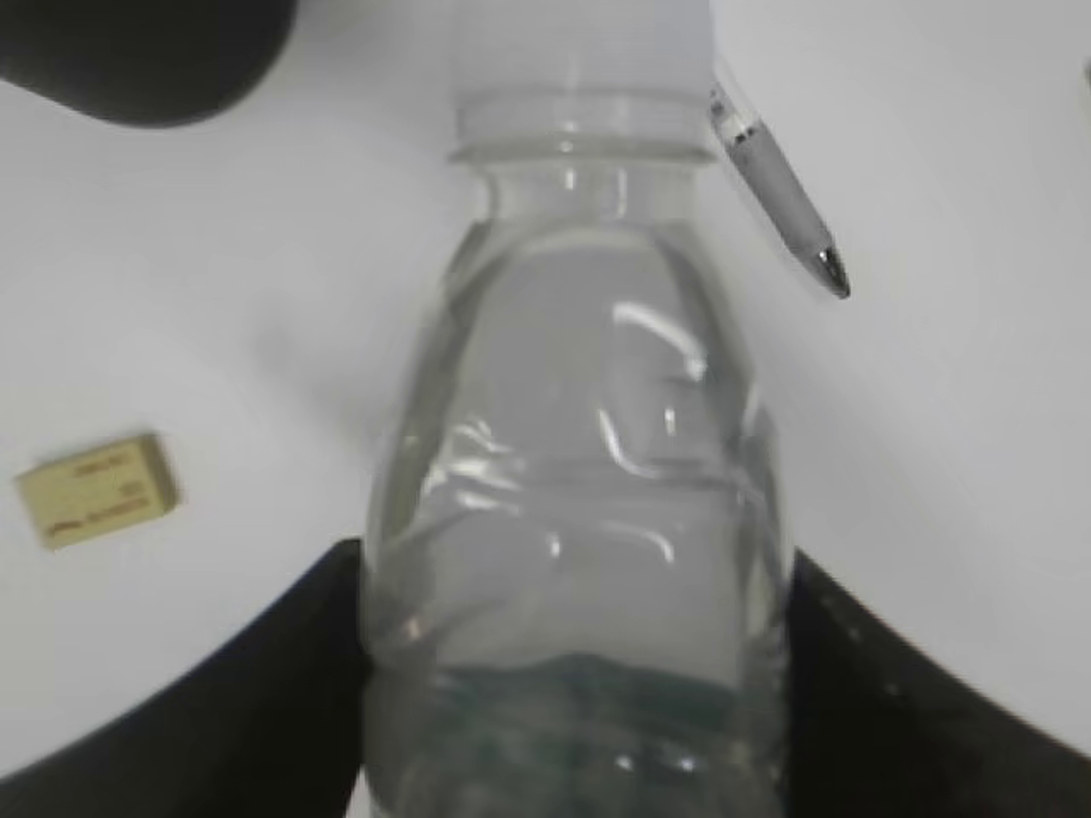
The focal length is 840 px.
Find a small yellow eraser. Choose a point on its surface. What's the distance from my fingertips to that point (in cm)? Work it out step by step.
Where the fingertips would meet: pixel (561, 599), depth ≈ 12.0 cm
Small yellow eraser: pixel (115, 486), depth ≈ 21.5 cm
Forward = object depth − fingertip depth = 21.5 − 12.0 = 9.5 cm
Right of the fingertips ≈ -11.2 cm
Down from the fingertips ≈ -0.4 cm
Straight-line distance = √(forward² + right² + down²) = √(9.5² + (-11.2)² + (-0.4)²) = 14.7 cm
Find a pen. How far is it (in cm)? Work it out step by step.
Position in the image: (747, 140)
Edges: (714, 89), (848, 296)
Size in pixels = √((848 − 714)² + (296 − 89)²) = 247 px
Real size ≈ 6.9 cm
Distance = focal length × real size / size in pixels = 840 × 6.9 / 247 = 23.5 cm
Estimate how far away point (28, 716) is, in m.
0.233
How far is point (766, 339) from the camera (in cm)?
24.2
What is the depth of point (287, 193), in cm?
22.0
